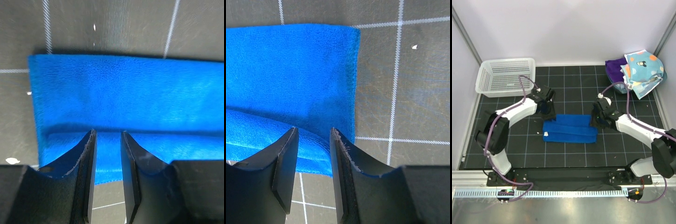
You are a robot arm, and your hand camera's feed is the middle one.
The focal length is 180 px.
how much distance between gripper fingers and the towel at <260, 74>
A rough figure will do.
3 inches
